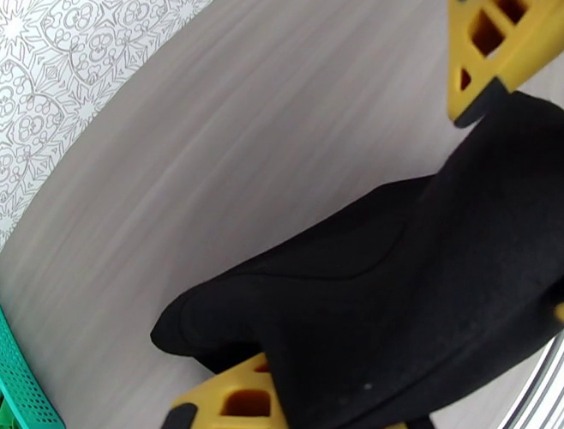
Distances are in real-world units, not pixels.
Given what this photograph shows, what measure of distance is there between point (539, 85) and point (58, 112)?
0.754 meters

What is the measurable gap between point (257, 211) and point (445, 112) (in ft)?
0.884

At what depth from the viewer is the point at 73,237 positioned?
0.432m

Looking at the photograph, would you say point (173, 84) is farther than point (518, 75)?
Yes

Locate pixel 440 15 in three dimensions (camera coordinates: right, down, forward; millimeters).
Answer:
(262, -324, 480)

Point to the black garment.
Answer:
[411,281]

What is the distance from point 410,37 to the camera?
18.50 inches

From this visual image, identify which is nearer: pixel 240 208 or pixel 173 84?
pixel 240 208

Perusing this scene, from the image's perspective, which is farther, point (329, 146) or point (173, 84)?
point (173, 84)

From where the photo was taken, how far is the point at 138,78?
51.3 cm

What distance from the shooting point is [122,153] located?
466mm

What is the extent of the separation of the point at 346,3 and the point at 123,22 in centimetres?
36.8

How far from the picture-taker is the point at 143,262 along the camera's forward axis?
1.330 feet

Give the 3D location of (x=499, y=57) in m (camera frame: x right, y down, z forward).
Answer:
(0.055, -0.038, 0.071)

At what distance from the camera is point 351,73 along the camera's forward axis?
45.7cm

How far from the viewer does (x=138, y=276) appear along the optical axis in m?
0.400

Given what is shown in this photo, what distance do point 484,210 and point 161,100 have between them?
0.506 m

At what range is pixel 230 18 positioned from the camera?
532mm
